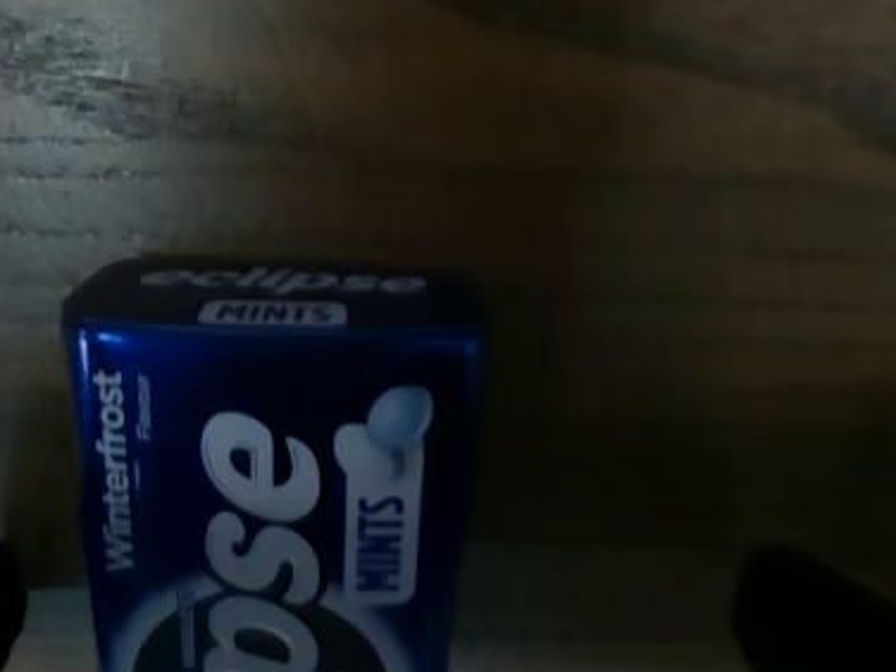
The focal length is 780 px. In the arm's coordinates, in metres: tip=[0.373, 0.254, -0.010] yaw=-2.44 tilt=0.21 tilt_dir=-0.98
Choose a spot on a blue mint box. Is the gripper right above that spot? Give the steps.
Blue mint box: pixel (275, 499)
Spot straight below the gripper: (386, 542)
Error right in the image ≈ -0.011 m
Error up in the image ≈ 0.018 m
Image right, in the arm's axes = (cos(yaw), sin(yaw)) = (cos(-2.44), sin(-2.44)) = (-0.764, -0.645)
Image up, in the arm's axes = (-sin(yaw), cos(yaw)) = (0.645, -0.764)
Move = error right × image right + error up × image up = -0.011 × (-0.764, -0.645) + 0.018 × (0.645, -0.764) = (0.020, -0.007) m
New position = tip + move = (0.373, 0.254) + (0.020, -0.007) = (0.393, 0.247) m
Length of the move = √(0.020² + (-0.007)²) = 0.021 m
Lined up (within 0.02 m)? 0.021 ≥ 0.02, so no
